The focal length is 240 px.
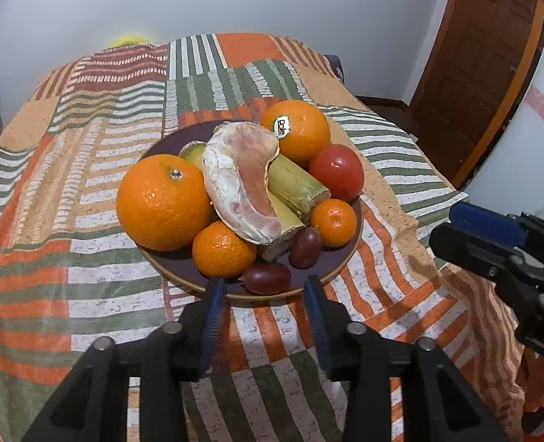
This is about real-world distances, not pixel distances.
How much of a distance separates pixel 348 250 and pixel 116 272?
0.163 metres

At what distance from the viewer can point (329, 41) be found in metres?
1.152

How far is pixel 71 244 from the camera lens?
0.448 ft

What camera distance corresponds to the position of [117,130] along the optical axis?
0.234 metres

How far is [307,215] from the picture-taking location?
166mm

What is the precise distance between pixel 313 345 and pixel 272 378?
3.4 cm

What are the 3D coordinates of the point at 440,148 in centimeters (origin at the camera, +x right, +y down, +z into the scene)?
(136.2, -58.5, 154.8)

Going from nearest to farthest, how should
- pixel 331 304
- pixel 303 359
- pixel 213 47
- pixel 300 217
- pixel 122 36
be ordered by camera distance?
pixel 331 304 → pixel 303 359 → pixel 300 217 → pixel 213 47 → pixel 122 36

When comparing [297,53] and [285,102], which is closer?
[285,102]

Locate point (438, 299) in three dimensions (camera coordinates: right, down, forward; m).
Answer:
(0.144, 0.068, 0.166)

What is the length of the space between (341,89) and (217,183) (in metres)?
0.383

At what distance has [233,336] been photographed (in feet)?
0.434

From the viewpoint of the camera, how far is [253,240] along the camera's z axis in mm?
123

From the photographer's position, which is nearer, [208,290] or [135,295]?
[208,290]

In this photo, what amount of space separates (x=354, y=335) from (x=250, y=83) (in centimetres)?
34.6

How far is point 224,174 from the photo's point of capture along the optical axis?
127 mm

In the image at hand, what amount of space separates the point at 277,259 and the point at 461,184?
125.7 cm

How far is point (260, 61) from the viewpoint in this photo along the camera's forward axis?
0.348m

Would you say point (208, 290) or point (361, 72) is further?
point (361, 72)

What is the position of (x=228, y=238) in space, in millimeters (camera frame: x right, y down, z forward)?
(-23, 9, 126)

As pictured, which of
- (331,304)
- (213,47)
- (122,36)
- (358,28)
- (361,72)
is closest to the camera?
(331,304)

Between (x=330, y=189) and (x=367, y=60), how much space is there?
1714 millimetres

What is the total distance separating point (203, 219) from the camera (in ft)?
0.447
